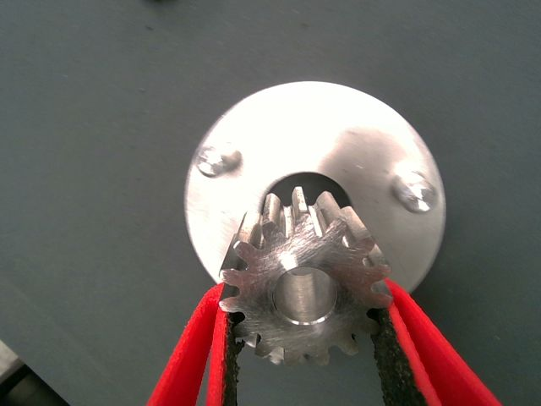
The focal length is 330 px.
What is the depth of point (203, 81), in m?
0.170
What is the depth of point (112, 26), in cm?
17.1
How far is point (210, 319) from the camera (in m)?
0.077
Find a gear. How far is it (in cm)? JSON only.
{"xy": [333, 268], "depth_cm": 7.2}
